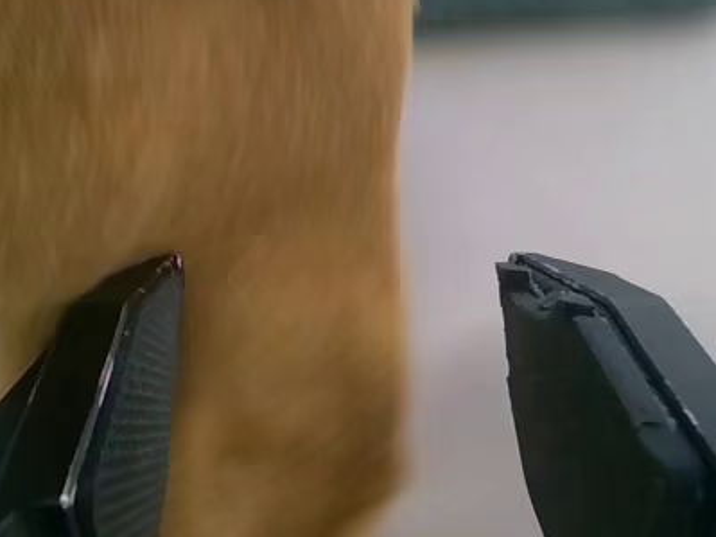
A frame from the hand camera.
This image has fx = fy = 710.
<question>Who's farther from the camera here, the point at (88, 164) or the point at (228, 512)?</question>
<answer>the point at (228, 512)</answer>
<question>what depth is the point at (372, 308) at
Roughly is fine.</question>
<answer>0.11 m</answer>
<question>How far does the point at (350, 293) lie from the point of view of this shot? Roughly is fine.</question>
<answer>0.10 m</answer>
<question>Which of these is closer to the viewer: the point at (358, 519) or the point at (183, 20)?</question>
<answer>the point at (183, 20)</answer>
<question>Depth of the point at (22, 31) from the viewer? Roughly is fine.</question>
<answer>0.07 m</answer>
